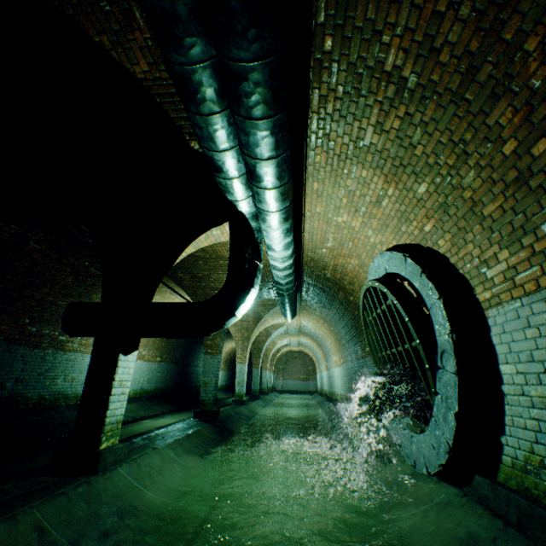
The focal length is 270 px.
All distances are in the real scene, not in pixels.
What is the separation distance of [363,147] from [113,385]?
475 cm

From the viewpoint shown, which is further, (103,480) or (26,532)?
(103,480)

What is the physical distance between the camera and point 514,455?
2572 millimetres

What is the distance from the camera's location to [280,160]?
3.09 m

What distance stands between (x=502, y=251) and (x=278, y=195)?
2490mm

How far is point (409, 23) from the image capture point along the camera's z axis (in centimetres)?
236

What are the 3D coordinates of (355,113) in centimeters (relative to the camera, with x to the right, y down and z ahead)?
(101, -194, 333)

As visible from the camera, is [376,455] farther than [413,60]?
Yes

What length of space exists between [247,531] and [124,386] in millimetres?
2480

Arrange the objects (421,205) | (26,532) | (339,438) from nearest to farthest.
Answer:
(26,532), (421,205), (339,438)

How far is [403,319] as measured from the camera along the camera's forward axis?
411 centimetres

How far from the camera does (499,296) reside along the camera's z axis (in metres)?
2.70

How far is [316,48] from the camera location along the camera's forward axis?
2.84 meters

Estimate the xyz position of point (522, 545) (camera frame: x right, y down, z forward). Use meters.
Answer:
(1.97, 2.16, 2.16)

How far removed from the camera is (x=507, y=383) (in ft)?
8.66

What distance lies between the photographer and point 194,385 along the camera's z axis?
20078 mm

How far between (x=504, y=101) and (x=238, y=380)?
520 inches

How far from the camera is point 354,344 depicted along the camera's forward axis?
9.47 meters

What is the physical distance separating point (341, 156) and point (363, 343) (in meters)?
6.03

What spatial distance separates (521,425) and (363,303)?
322 centimetres

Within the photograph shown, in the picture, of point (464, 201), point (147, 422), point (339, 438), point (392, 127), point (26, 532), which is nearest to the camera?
point (26, 532)

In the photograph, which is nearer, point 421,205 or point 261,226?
point 421,205

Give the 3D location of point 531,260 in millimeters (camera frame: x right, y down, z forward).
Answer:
(2191, -105, 2311)
